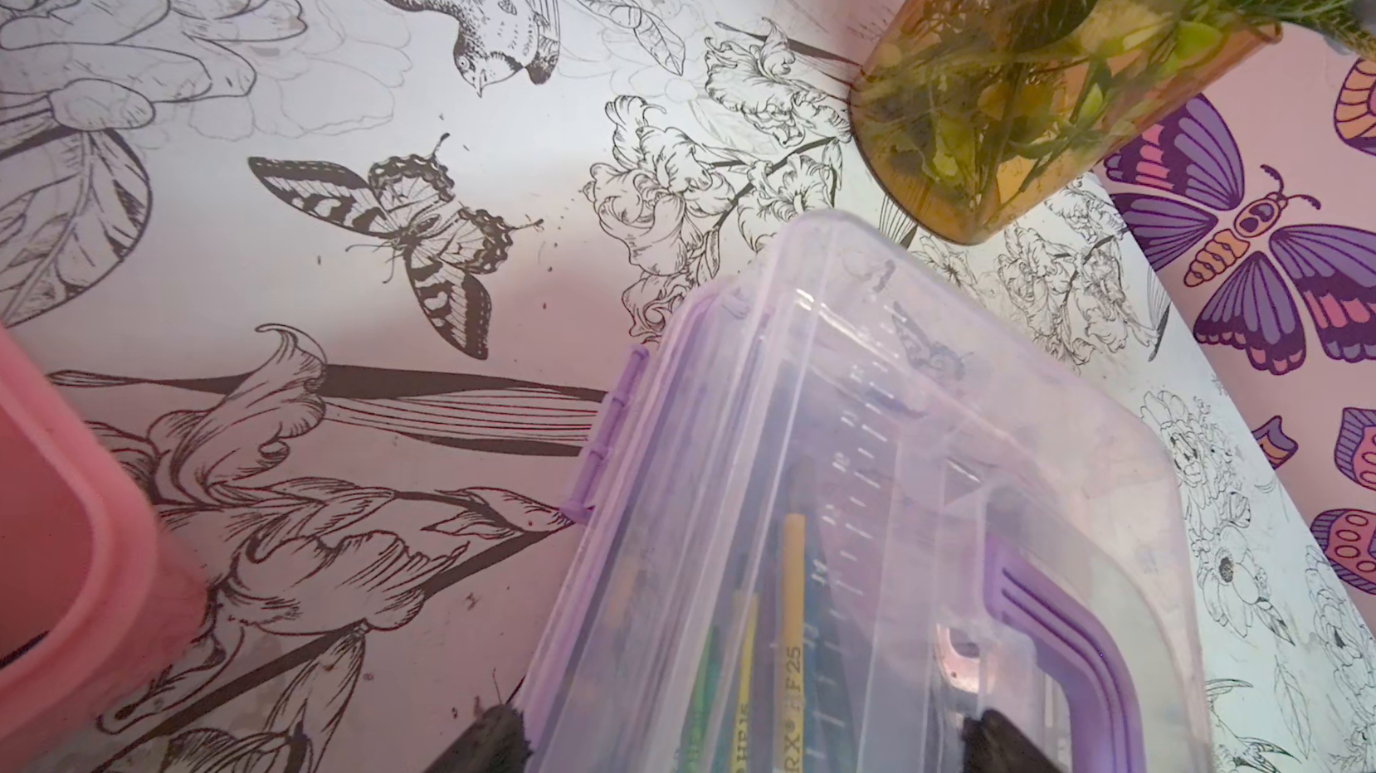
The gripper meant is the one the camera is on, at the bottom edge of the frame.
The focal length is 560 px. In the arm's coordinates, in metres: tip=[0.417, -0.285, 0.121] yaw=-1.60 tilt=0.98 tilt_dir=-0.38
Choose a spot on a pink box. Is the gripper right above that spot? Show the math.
Pink box: at (94, 606)
Where the gripper would land: (593, 717)
Offset right in the image ≈ -0.103 m
Offset up in the image ≈ 0.019 m
Image right, in the arm's axes = (cos(yaw), sin(yaw)) = (cos(-1.60), sin(-1.60)) = (-0.029, -1.000)
Image up, in the arm's axes = (-sin(yaw), cos(yaw)) = (1.000, -0.029)
Move = offset right * image right + offset up * image up = -0.103 * (-0.029, -1.000) + 0.019 * (1.000, -0.029) = (0.022, 0.102) m
Goal = tip + move = (0.417, -0.285) + (0.022, 0.102) = (0.439, -0.183) m
Distance to move = sqrt(0.022^2 + 0.102^2) = 0.104 m
Lined up (within 0.02 m)? 0.104 >= 0.02, so no
